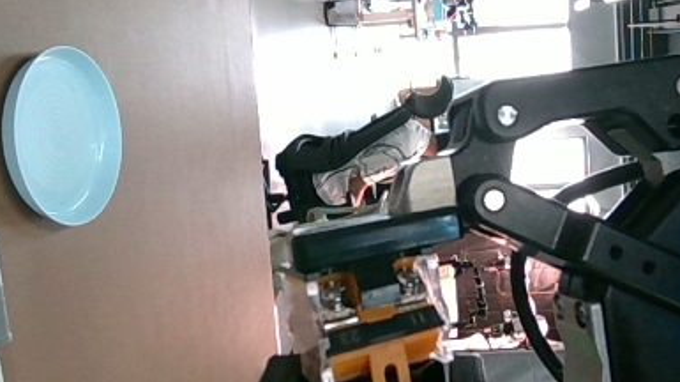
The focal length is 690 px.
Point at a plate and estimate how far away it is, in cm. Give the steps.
Position in the image: (62, 131)
Endpoints: (61, 46), (61, 223)
Apparent span = 223 − 46 = 177 px
Actual span ≈ 18.3 cm
Distance = focal length × actual span / apparent span = 690 × 18.3 / 177 = 71.3 cm
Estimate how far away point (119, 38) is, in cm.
85.9
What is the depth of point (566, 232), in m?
0.184
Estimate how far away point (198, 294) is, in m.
1.059
